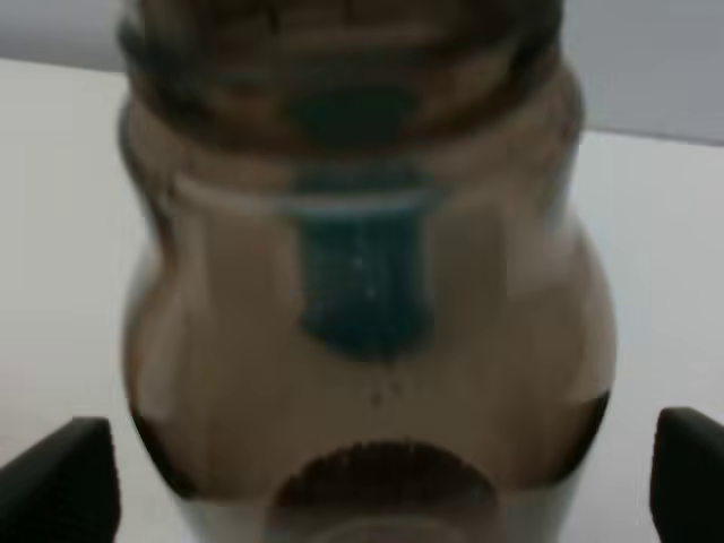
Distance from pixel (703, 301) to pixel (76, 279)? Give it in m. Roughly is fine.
0.30 metres.
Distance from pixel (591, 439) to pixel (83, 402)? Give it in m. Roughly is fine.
0.20 metres.
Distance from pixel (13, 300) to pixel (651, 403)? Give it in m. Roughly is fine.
0.29 metres.
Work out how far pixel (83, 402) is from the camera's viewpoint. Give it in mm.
285 millimetres.
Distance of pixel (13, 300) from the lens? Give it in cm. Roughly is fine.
33 centimetres.
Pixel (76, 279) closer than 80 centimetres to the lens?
Yes.
